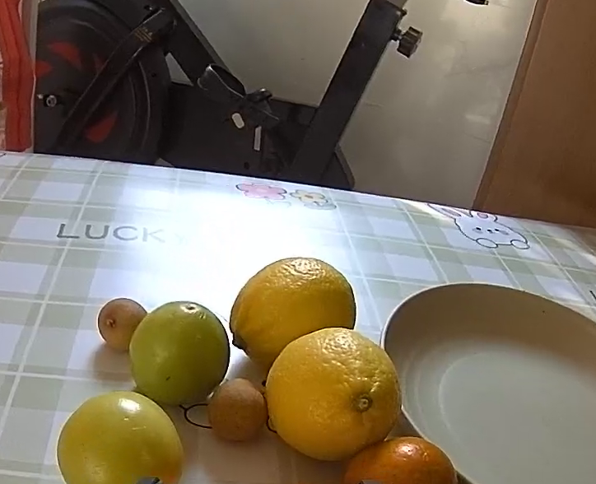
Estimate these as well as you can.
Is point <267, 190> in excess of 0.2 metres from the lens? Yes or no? yes
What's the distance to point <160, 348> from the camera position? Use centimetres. 24.6 centimetres
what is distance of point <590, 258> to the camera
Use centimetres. 51.4 centimetres
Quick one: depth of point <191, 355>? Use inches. 9.7 inches
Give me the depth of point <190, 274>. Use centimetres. 35.6 centimetres
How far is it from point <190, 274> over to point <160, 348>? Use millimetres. 113 millimetres
